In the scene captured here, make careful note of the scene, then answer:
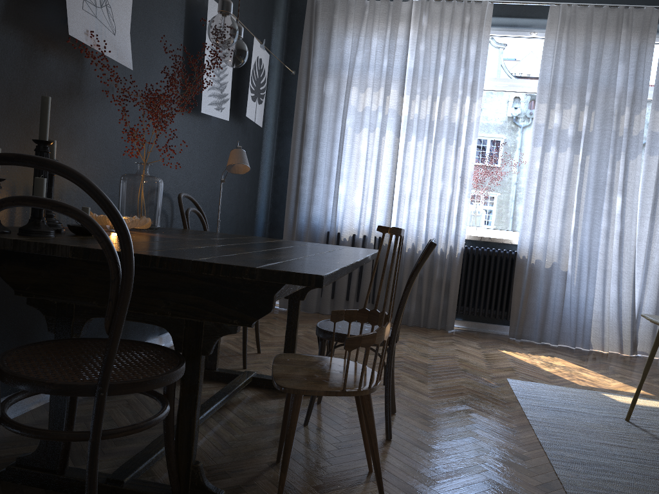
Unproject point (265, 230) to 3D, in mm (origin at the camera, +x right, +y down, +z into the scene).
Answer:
(-593, -236, 5282)

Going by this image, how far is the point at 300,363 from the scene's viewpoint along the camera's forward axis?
1.86m

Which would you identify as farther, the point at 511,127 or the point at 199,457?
the point at 511,127

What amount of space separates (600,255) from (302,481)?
3701 millimetres

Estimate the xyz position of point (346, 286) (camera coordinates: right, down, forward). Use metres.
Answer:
(0.15, 0.27, 5.07)

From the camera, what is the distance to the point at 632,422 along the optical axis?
2818 mm

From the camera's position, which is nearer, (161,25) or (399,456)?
(399,456)

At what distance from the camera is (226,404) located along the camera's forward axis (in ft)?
8.22

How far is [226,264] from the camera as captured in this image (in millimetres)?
1349

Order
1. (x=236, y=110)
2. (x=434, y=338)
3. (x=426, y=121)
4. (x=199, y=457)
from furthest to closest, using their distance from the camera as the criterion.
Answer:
(x=426, y=121)
(x=434, y=338)
(x=236, y=110)
(x=199, y=457)

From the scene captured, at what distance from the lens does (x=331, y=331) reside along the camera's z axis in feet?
7.60

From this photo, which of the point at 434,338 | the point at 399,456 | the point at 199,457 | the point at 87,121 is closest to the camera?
the point at 199,457

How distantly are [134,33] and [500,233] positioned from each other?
358 cm

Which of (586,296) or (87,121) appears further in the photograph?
(586,296)

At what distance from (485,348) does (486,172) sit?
171cm

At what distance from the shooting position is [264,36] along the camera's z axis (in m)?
4.64

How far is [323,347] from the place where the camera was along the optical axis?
2.36m

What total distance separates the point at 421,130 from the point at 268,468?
3.57 metres

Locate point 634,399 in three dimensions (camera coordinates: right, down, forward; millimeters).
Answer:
(1500, 707, 2809)

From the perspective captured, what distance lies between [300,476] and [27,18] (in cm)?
186

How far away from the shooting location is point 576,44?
15.2 ft

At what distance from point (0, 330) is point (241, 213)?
2601mm

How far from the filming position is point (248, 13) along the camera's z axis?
421cm
